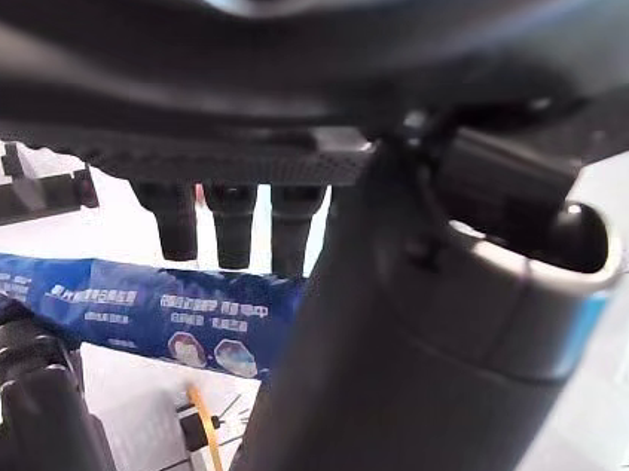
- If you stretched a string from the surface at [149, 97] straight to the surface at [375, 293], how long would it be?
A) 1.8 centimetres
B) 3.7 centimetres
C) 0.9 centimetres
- B
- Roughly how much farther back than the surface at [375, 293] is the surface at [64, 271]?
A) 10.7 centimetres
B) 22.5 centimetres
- A
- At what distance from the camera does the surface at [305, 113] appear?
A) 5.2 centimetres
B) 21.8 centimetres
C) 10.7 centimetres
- A
